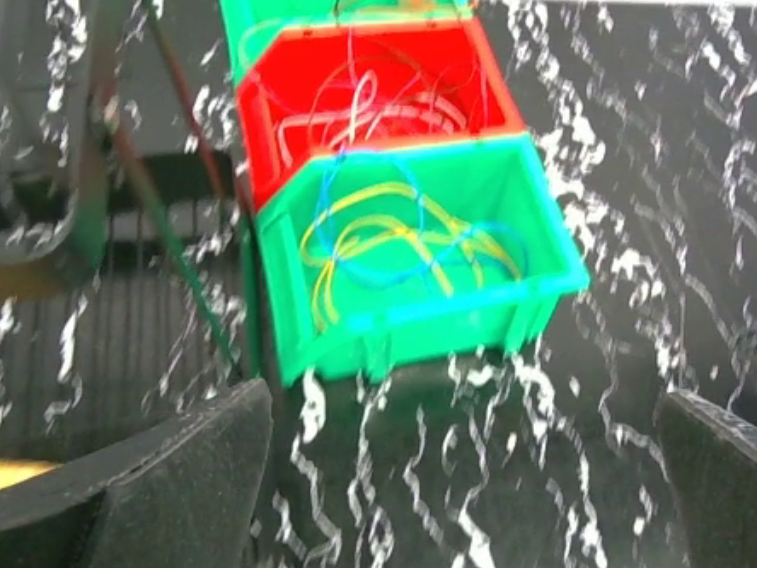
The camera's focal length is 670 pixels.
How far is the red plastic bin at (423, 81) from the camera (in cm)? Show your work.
True size ~ 18.3 cm
Edge pixels: (243, 128), (491, 54)
Apparent size = sqrt((491 - 243)**2 + (128 - 54)**2) = 259 px
Depth = focal length * true size / apparent size = 670 * 18.3 / 259 = 47.3 cm
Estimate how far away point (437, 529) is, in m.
0.380
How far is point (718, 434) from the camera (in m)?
0.112
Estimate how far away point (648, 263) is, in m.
0.501
